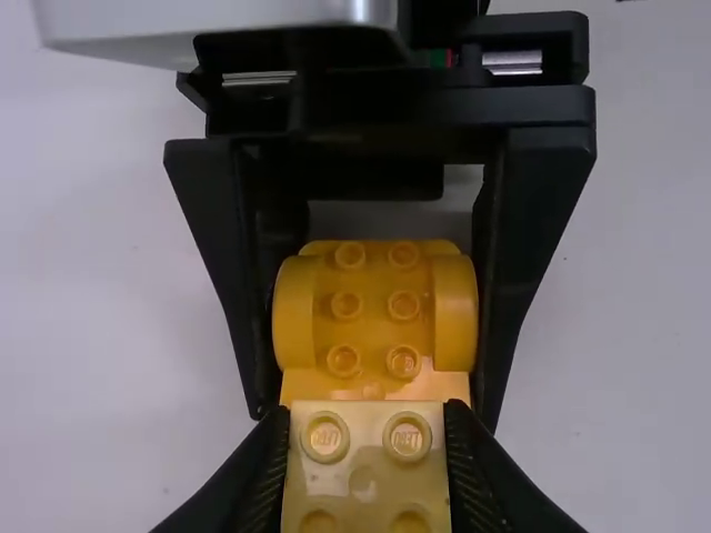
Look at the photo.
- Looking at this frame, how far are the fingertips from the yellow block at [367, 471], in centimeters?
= 1.0
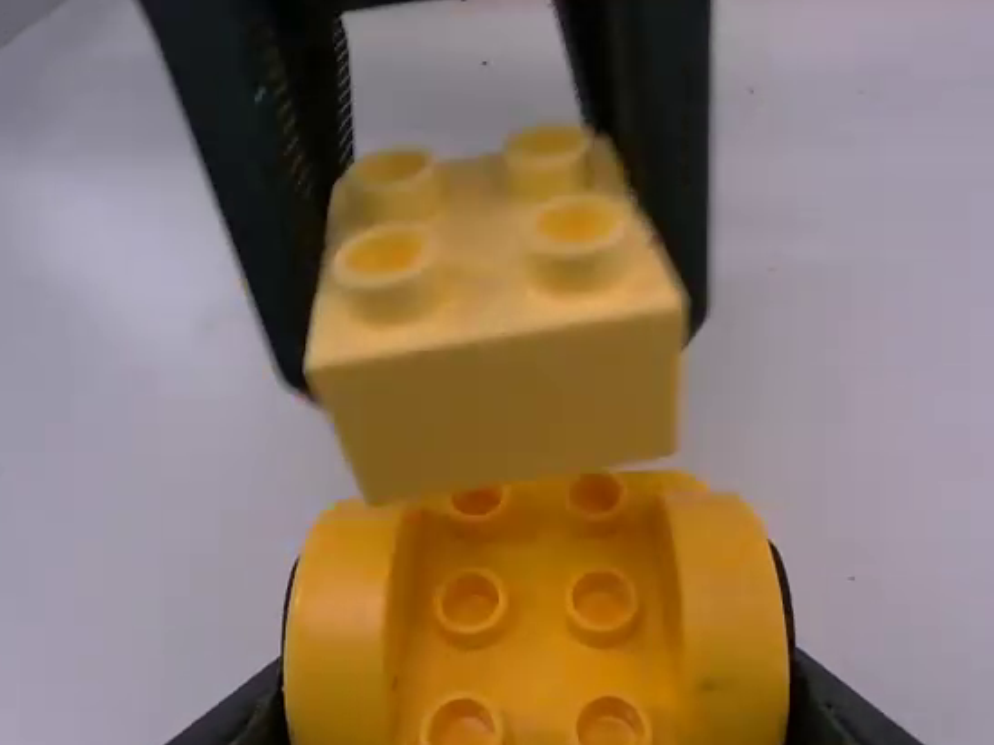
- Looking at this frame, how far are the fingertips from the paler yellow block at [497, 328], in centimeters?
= 5.5
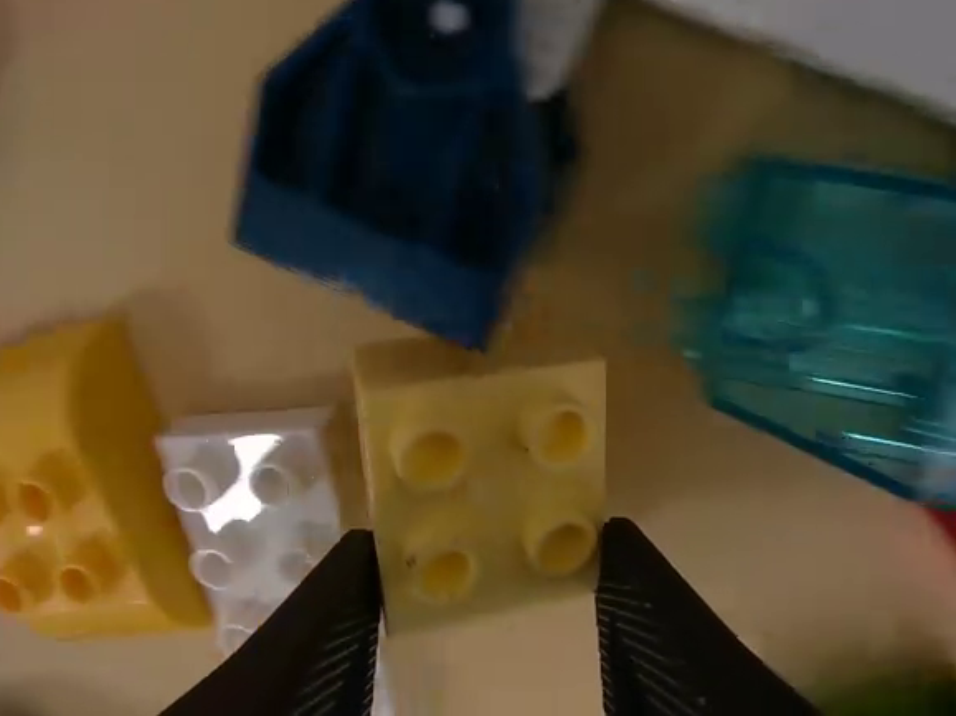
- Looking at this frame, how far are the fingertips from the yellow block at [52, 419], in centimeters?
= 7.8
